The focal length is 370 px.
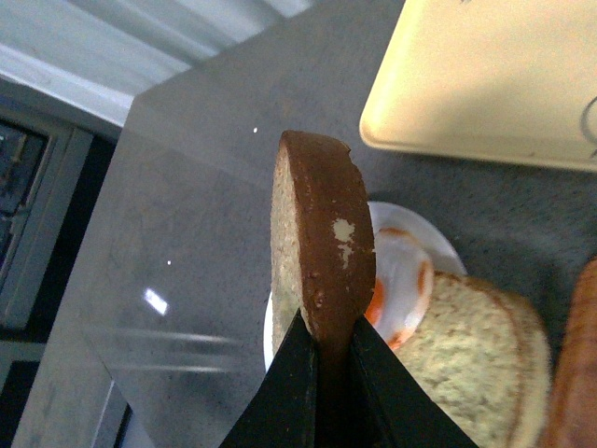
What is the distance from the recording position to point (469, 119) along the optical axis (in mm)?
288

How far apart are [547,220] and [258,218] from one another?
1.017 ft

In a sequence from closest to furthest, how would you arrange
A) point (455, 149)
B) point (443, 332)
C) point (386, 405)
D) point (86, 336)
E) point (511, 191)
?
point (386, 405)
point (443, 332)
point (511, 191)
point (455, 149)
point (86, 336)

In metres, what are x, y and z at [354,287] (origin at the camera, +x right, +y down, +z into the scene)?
(0.012, 0.013, 0.084)

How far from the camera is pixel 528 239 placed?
0.24 metres

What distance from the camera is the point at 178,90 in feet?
2.83

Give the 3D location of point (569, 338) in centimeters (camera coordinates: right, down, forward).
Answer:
(14.6, 5.9, 19.9)

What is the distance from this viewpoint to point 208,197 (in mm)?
581

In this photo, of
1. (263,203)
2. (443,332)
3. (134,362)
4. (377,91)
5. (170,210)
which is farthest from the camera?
(170,210)

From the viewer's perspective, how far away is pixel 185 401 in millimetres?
470

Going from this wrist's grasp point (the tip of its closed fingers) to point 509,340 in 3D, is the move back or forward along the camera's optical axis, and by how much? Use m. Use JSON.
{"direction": "forward", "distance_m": 0.070}

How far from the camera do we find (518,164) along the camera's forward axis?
25.4 cm

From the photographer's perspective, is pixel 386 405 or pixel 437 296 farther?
pixel 437 296

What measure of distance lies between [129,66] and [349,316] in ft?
3.52

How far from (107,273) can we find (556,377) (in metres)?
0.86

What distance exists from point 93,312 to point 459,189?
0.84 m

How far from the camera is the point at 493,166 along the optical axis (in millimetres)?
266

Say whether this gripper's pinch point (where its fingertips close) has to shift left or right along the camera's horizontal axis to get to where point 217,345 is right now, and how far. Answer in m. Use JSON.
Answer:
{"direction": "left", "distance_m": 0.106}

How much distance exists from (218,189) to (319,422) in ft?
1.68

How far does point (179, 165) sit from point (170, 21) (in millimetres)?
278

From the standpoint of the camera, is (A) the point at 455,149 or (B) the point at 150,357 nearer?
(A) the point at 455,149

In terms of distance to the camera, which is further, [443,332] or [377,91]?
[377,91]

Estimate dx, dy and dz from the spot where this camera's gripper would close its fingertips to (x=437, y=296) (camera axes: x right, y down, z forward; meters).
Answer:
(0.069, 0.015, 0.105)

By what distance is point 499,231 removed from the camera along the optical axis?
0.25 metres

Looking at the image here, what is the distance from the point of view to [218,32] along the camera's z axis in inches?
27.15

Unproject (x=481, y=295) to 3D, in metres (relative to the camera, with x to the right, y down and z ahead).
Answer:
(0.094, 0.034, 0.189)

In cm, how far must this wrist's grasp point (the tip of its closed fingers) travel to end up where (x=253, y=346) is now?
32.5
